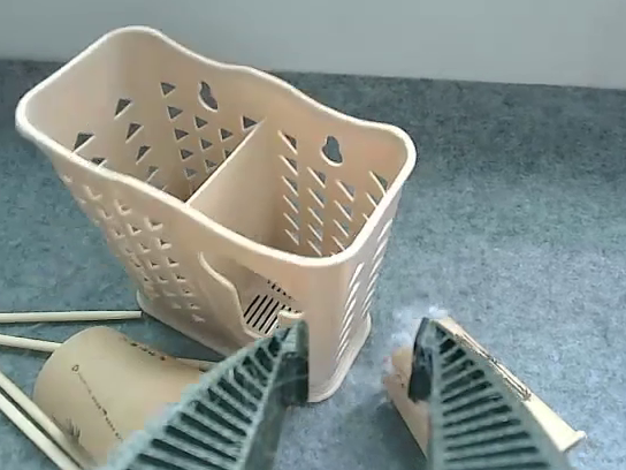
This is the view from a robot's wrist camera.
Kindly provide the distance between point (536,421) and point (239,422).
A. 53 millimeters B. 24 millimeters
A.
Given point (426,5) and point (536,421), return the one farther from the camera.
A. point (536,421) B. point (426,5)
B.
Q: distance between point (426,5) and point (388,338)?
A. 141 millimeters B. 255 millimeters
B.
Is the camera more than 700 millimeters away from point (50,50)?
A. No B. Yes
A.
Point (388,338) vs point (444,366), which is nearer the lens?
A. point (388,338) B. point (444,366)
B.
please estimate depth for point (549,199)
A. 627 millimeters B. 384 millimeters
B.
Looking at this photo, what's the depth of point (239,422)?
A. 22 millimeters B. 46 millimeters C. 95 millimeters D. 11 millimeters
C.
